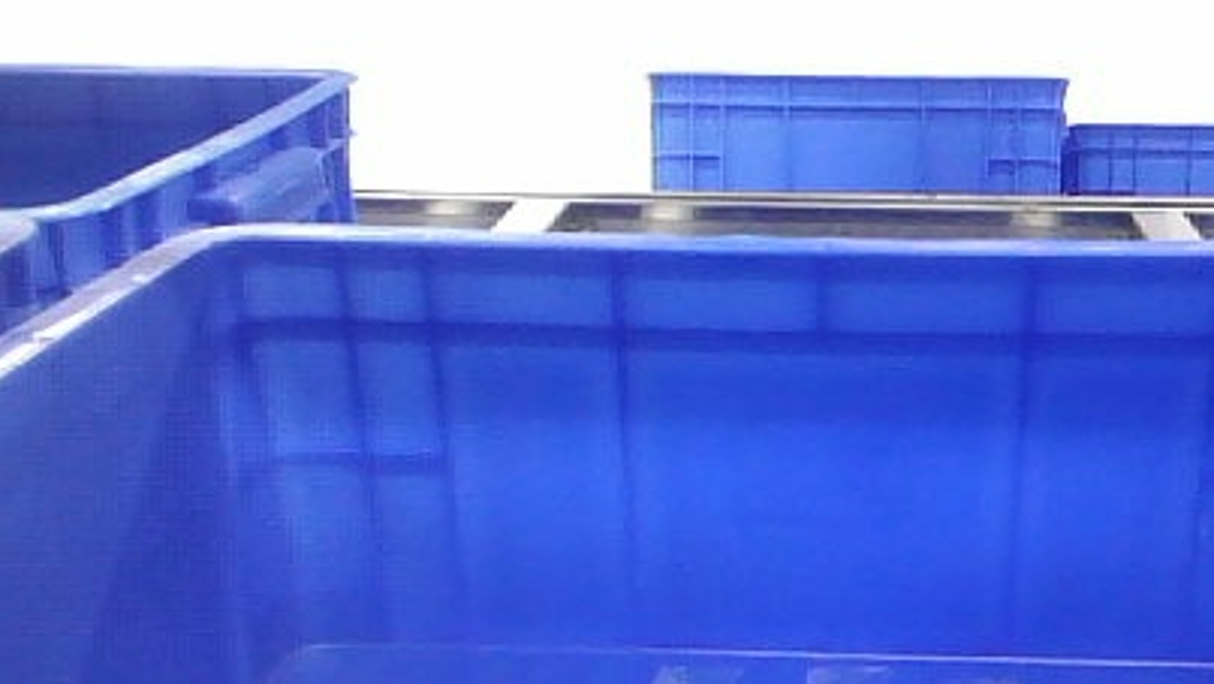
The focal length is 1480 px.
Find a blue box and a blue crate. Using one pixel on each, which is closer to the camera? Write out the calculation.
Blue box: pixel (1107, 155), depth ≈ 189.1 cm
Blue crate: pixel (733, 131), depth ≈ 154.5 cm
Comparison: 154.5 < 189.1
Closer: blue crate
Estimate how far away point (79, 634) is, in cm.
41.4
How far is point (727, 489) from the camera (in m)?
0.53
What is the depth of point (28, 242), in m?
0.50
